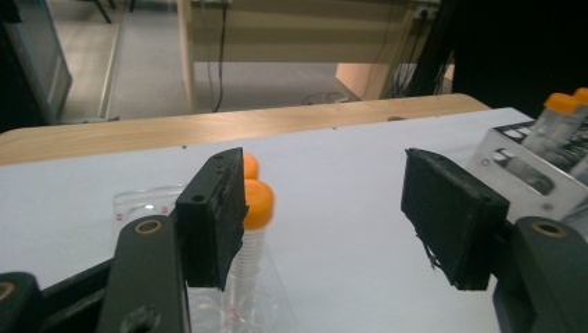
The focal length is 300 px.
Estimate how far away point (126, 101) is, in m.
1.707
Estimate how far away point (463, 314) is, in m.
0.231
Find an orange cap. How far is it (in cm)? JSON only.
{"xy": [258, 190], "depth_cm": 13.0}
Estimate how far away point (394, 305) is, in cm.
22.9
